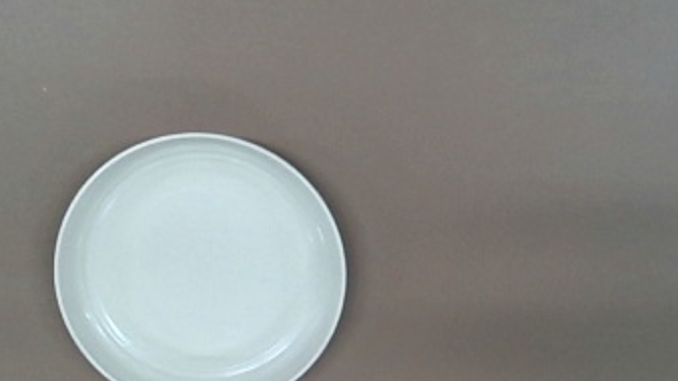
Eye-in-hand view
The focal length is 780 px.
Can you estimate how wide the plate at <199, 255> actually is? 20.1 centimetres.
